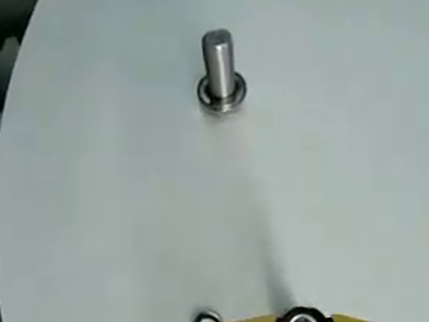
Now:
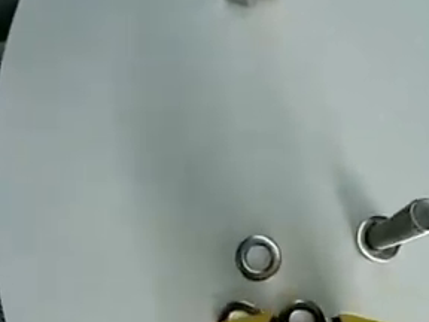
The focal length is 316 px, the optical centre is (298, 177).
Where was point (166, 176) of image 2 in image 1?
[145, 257]
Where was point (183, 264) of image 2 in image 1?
out of view
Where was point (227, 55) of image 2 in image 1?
[196, 163]
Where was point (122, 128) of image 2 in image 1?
[112, 211]
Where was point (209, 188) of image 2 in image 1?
[176, 271]
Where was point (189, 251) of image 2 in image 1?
[160, 313]
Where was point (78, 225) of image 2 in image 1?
[75, 280]
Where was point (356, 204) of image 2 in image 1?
[279, 296]
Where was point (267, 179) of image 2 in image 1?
[218, 270]
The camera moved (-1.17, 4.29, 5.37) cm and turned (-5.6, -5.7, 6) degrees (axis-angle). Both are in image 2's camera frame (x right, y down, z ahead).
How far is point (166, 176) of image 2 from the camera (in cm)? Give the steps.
In image 1: (145, 257)
Lens distortion: too large to triangulate
Depth by eye ≈ 14.3 cm
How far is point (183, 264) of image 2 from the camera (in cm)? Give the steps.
In image 1: out of view, so can't triangulate
Depth by eye ≈ 13.1 cm
